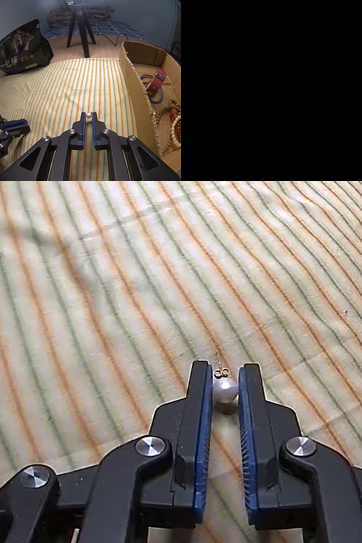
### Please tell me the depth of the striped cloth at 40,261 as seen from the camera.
That's 141 mm.

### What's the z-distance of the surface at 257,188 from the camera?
The surface at 257,188 sits about 175 mm away.

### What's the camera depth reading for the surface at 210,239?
That's 157 mm.

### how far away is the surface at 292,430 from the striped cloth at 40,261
~115 mm

